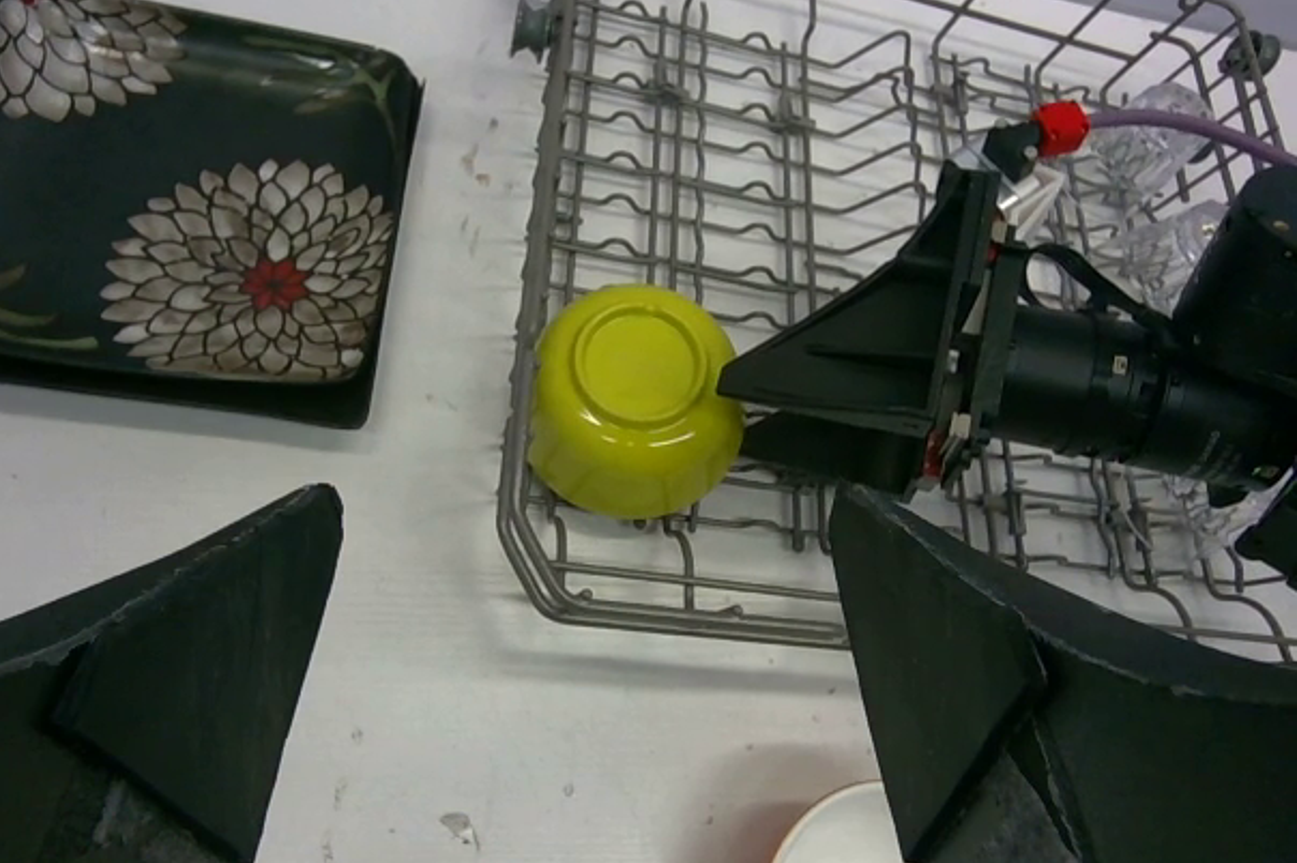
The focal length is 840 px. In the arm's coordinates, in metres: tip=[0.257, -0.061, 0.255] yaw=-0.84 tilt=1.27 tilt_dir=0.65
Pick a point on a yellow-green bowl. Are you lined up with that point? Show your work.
Yellow-green bowl: at (636, 436)
Going straight down, the gripper lands at: (466, 683)
Error right in the picture ≈ 0.058 m
Error up in the picture ≈ 0.093 m
Picture right, in the arm's axes = (cos(yaw), sin(yaw)) = (cos(-0.84), sin(-0.84)) = (0.667, -0.745)
Picture up, in the arm's axes = (-sin(yaw), cos(yaw)) = (0.745, 0.667)
Move = error right · picture right + error up · picture up = 0.058 · (0.667, -0.745) + 0.093 · (0.745, 0.667) = (0.108, 0.019) m
Target = tip + move = (0.257, -0.061) + (0.108, 0.019) = (0.365, -0.042) m
Length of the move = √(0.108² + 0.019²) = 0.110 m
Lined up (within 0.02 m)? 0.110 ≥ 0.02, so no
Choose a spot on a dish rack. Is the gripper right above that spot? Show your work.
Dish rack: at (761, 99)
Going straight down, the gripper lands at: (466, 683)
Error right in the picture ≈ 0.157 m
Error up in the picture ≈ 0.352 m
Picture right, in the arm's axes = (cos(yaw), sin(yaw)) = (cos(-0.84), sin(-0.84)) = (0.667, -0.745)
Picture up, in the arm's axes = (-sin(yaw), cos(yaw)) = (0.745, 0.667)
Move = error right · picture right + error up · picture up = 0.157 · (0.667, -0.745) + 0.352 · (0.745, 0.667) = (0.367, 0.118) m
Target = tip + move = (0.257, -0.061) + (0.367, 0.118) = (0.624, 0.057) m
Length of the move = √(0.367² + 0.118²) = 0.386 m
Lined up (within 0.02 m)? 0.386 ≥ 0.02, so no
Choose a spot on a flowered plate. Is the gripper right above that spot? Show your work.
Flowered plate: at (164, 189)
Going straight down, the gripper lands at: (466, 683)
Error right in the picture ≈ -0.160 m
Error up in the picture ≈ 0.216 m
Picture right, in the arm's axes = (cos(yaw), sin(yaw)) = (cos(-0.84), sin(-0.84)) = (0.667, -0.745)
Picture up, in the arm's axes = (-sin(yaw), cos(yaw)) = (0.745, 0.667)
Move = error right · picture right + error up · picture up = -0.160 · (0.667, -0.745) + 0.216 · (0.745, 0.667) = (0.054, 0.263) m
Target = tip + move = (0.257, -0.061) + (0.054, 0.263) = (0.311, 0.202) m
Length of the move = √(0.054² + 0.263²) = 0.268 m
Lined up (within 0.02 m)? 0.268 ≥ 0.02, so no
